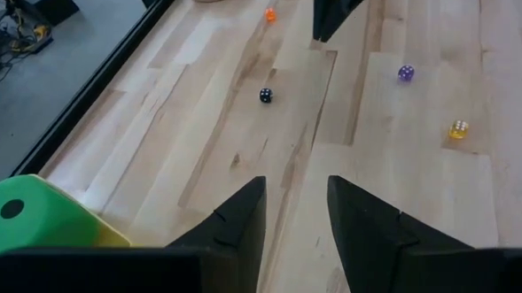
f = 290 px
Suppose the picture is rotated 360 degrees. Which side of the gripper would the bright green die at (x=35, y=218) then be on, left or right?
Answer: left
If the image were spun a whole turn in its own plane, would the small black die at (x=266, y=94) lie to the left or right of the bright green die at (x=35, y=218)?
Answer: right
